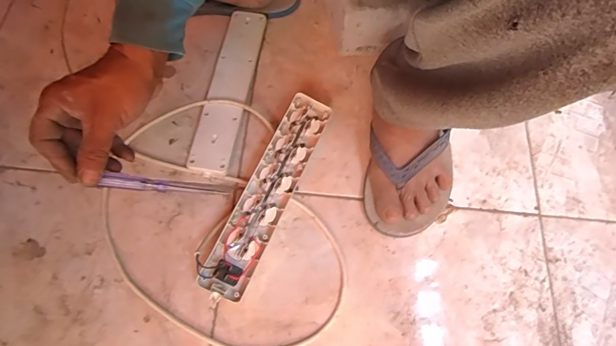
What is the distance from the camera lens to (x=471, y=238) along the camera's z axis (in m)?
0.496

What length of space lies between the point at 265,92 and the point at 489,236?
1.198 ft

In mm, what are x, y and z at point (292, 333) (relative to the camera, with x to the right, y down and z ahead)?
(-18, 186, 446)

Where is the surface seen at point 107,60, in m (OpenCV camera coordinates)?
(-0.174, -0.098, 0.336)

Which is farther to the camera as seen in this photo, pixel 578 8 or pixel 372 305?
pixel 372 305

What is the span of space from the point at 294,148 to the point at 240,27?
0.230m

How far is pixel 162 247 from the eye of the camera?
0.474m

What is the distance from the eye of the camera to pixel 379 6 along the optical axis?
0.507 m

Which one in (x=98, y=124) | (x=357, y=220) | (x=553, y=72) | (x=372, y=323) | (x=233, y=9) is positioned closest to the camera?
(x=553, y=72)

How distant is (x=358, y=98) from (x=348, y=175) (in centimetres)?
12.5

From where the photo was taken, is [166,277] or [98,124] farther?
[166,277]

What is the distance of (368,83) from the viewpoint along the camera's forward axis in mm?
582

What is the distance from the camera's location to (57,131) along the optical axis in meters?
0.346

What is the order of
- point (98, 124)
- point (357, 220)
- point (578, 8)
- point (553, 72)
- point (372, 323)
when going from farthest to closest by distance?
point (357, 220)
point (372, 323)
point (98, 124)
point (553, 72)
point (578, 8)

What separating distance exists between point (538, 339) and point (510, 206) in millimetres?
163

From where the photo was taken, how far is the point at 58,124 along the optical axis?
34.6 cm

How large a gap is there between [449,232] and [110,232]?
0.429 m

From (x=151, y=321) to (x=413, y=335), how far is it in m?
0.305

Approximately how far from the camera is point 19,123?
0.531 m

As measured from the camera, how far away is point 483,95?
253mm

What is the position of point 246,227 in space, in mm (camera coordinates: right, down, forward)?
(-73, 65, 460)

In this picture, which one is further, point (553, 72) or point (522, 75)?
point (522, 75)

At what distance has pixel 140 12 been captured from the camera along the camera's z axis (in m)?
0.333
